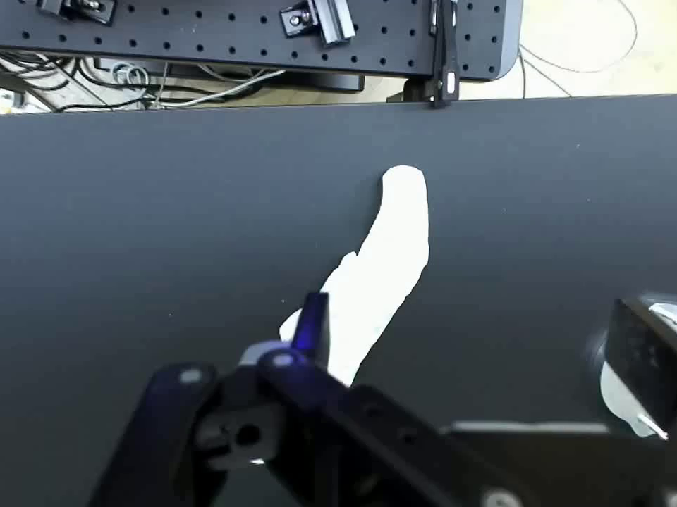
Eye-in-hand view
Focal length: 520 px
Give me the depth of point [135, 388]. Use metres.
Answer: Approx. 0.589 m
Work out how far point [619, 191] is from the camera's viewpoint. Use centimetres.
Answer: Approx. 61.2 cm
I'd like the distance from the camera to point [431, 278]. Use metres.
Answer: Approx. 0.605 m
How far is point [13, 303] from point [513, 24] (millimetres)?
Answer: Approx. 607 mm
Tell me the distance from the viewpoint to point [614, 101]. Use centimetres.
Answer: Approx. 58.7 cm
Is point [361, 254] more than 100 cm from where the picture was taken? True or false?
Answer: False
